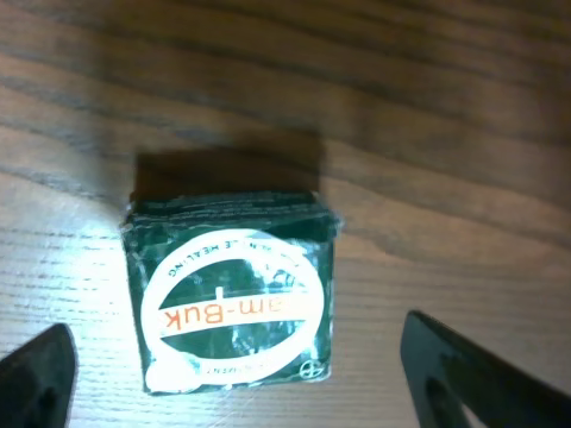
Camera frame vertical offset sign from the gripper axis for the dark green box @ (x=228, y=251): up
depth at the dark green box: 10.6 cm
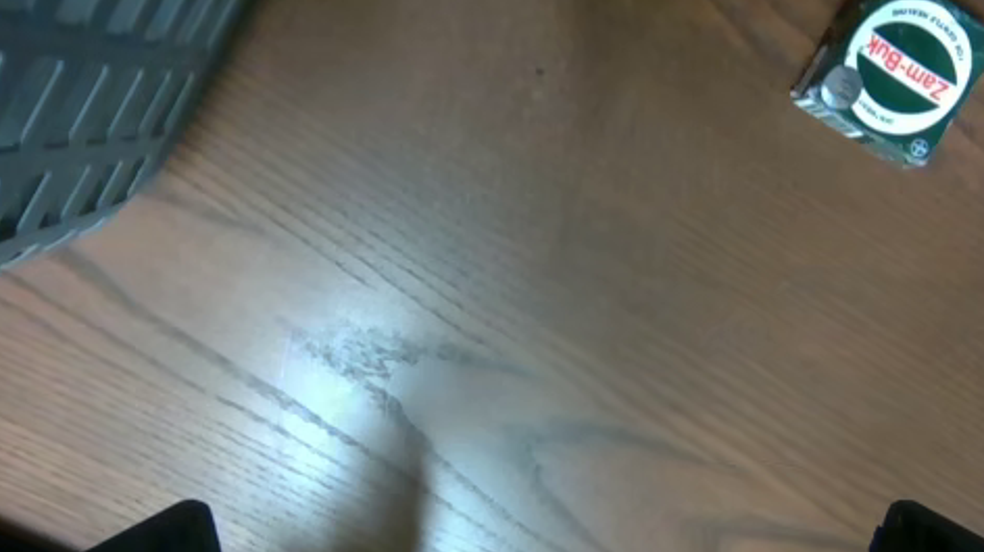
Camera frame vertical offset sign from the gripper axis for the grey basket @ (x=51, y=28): up
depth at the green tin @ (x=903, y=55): 28.6 cm
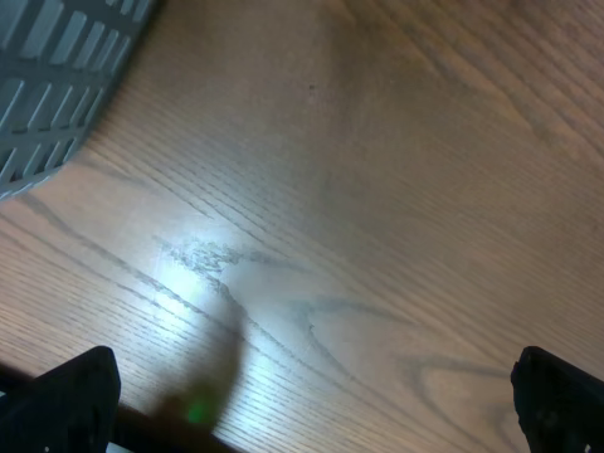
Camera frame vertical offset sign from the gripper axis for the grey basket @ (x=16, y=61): up
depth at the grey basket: 15.9 cm
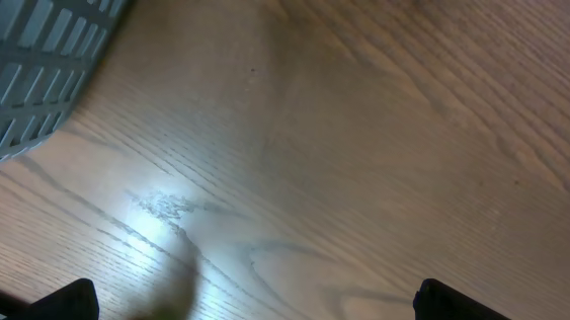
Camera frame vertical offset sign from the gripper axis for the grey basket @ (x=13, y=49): up
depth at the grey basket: 15.7 cm
